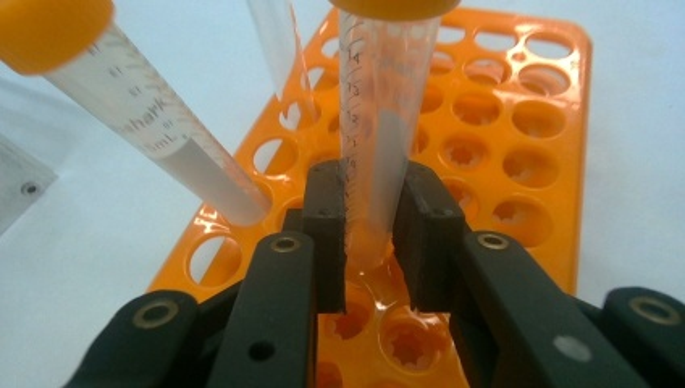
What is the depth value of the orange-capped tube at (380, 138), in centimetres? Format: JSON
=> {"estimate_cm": 7.0}
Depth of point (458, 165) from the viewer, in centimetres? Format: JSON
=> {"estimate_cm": 12.7}
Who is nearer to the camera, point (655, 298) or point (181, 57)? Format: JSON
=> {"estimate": "point (655, 298)"}
